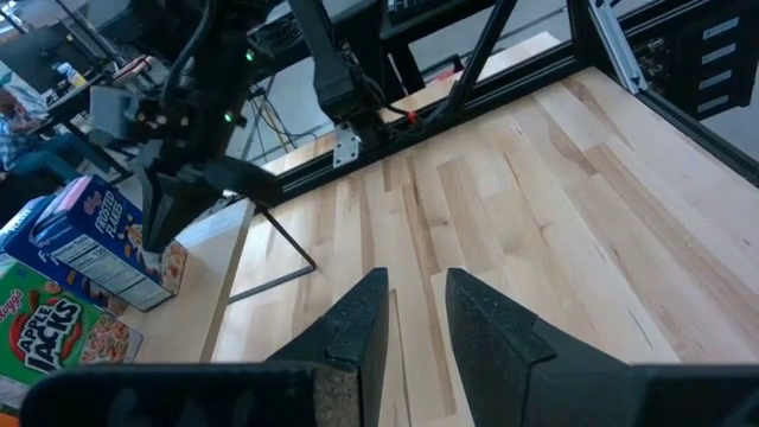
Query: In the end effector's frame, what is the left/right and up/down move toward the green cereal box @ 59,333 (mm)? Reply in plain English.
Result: You'd go 260 mm to the left and 130 mm down.
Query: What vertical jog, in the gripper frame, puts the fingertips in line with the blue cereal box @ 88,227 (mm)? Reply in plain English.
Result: For the arm to point straight at the blue cereal box @ 88,227, its up/down shift in the tool frame is 66 mm down.
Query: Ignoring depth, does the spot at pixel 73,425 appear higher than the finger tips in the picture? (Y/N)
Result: N.
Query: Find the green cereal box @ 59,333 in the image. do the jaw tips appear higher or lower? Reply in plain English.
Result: The jaw tips are higher in the image.
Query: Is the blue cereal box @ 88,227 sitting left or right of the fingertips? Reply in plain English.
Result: I'm going with left.
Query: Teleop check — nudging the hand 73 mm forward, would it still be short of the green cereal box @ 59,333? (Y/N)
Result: Y
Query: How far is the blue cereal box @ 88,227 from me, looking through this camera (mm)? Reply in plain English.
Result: I'd say 331 mm.
